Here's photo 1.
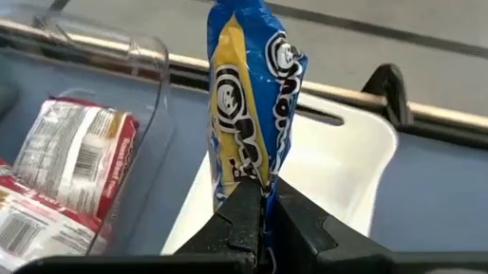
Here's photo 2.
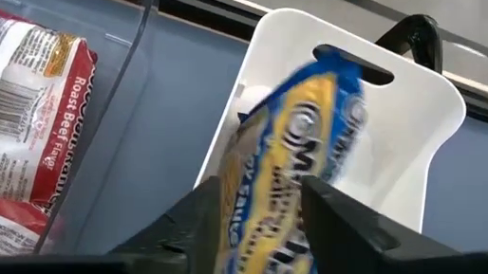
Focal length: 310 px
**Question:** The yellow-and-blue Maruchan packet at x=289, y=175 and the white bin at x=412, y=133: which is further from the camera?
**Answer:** The white bin.

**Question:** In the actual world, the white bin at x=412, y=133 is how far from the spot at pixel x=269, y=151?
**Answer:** Approx. 5.4 in.

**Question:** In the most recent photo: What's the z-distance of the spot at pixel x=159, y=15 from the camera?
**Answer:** Approx. 10.1 in.

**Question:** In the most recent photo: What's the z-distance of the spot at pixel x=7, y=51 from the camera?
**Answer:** Approx. 6.9 in.

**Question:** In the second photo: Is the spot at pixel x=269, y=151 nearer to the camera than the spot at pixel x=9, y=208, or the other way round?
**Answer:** The spot at pixel x=269, y=151.

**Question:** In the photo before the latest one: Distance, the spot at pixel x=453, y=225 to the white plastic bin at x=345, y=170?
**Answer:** Approx. 5.0 in.

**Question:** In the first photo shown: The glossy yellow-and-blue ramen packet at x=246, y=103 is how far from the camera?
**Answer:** Approx. 3.9 in.

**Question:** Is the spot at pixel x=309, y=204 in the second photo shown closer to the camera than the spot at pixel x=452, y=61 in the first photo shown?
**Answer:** Yep.

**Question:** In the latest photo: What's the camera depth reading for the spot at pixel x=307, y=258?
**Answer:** Approx. 4.2 in.

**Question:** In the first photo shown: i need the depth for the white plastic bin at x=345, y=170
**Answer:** Approx. 10.7 in.

